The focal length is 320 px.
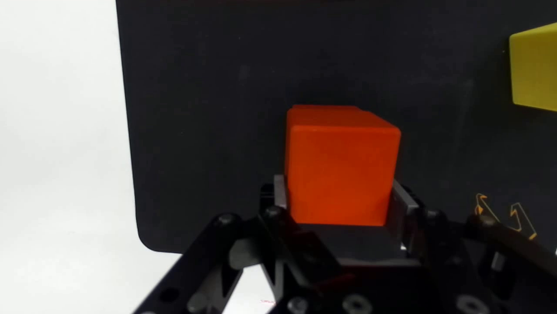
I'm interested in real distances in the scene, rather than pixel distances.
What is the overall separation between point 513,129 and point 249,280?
26.9 centimetres

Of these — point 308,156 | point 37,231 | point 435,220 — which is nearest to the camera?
point 435,220

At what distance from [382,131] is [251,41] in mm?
140

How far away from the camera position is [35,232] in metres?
0.316

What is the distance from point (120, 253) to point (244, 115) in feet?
0.631

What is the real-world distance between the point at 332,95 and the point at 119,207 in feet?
0.726

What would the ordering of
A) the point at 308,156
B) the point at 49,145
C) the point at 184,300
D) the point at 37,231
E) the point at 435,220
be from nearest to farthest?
the point at 184,300 → the point at 435,220 → the point at 308,156 → the point at 49,145 → the point at 37,231

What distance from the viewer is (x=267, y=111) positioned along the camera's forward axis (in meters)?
0.260

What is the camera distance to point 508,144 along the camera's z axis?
0.843ft

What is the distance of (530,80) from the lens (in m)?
0.212

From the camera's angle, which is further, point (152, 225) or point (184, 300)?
point (152, 225)

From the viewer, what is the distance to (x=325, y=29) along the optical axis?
23.8 centimetres

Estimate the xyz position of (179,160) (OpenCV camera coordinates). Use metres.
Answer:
(-0.088, 0.002, 0.279)

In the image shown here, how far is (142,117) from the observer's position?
0.882 feet

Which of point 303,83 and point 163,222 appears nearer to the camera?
point 303,83

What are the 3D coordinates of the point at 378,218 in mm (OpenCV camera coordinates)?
(50, 31, 161)

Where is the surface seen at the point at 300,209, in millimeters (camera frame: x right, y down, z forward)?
(11, 26, 161)

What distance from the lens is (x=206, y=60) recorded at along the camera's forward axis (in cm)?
25.0

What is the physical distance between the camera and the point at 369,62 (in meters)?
0.243

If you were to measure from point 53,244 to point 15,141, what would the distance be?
0.349 ft

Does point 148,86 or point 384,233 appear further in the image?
point 384,233

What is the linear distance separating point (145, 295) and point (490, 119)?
0.362 m

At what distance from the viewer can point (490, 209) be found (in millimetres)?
276
